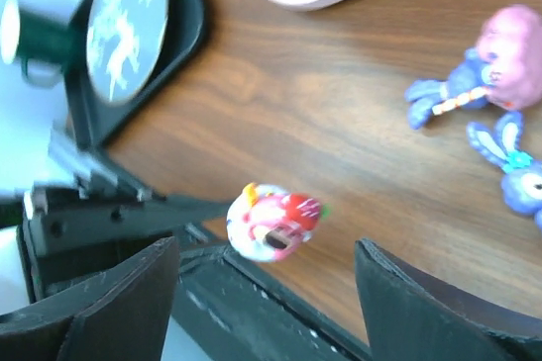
Identify the one nearer the gripper fingertips: the blue rabbit toy at (533,182) or the strawberry-capped toy at (271,220).
=> the strawberry-capped toy
